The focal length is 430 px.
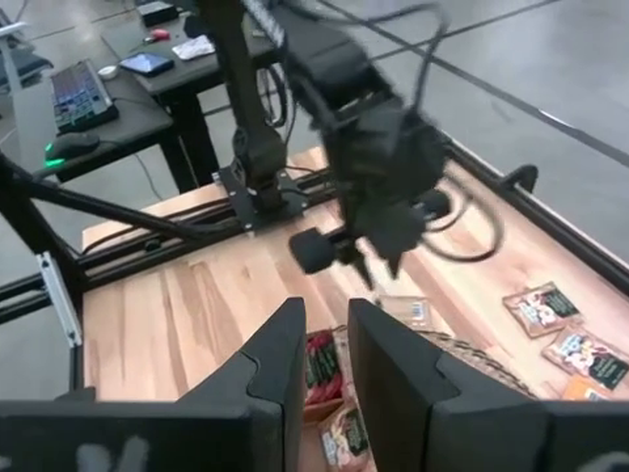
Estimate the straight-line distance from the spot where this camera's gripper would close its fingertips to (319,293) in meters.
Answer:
0.539

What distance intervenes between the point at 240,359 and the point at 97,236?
2.743 ft

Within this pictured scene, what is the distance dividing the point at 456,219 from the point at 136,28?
1.126m

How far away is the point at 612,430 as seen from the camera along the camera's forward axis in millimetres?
37

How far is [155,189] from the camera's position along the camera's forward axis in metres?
2.204

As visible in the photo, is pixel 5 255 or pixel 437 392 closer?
pixel 437 392

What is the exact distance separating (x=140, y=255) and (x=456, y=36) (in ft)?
10.738

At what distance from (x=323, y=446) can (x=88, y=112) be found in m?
0.932

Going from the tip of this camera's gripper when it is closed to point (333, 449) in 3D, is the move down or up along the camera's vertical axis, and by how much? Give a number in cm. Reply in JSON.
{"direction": "down", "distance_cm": 20.7}

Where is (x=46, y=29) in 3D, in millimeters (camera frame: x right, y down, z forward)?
(-2283, -1759, 3443)

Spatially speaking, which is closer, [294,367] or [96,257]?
[294,367]

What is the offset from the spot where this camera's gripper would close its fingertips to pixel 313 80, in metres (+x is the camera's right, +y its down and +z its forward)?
(-0.004, -0.161, 0.279)

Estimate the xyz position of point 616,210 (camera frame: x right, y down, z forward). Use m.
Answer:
(1.244, -0.105, 1.831)

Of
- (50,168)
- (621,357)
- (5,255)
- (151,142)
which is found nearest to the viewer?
(621,357)

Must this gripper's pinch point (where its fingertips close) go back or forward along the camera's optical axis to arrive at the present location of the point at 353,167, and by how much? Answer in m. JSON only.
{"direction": "forward", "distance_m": 0.304}

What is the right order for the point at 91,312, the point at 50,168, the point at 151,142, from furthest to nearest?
the point at 151,142, the point at 50,168, the point at 91,312

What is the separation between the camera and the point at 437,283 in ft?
2.071

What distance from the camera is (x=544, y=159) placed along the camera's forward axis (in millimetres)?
2123

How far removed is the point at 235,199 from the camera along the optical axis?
0.787m

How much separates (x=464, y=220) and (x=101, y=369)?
0.608m

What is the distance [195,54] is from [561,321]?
0.936 metres

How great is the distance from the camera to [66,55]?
3.138 metres

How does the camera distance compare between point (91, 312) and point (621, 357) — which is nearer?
point (621, 357)

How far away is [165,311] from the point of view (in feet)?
2.145

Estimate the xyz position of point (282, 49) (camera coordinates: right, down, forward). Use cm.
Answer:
(-3.2, -18.4, 41.7)

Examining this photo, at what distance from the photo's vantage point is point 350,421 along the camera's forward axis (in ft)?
1.455

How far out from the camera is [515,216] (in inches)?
27.86
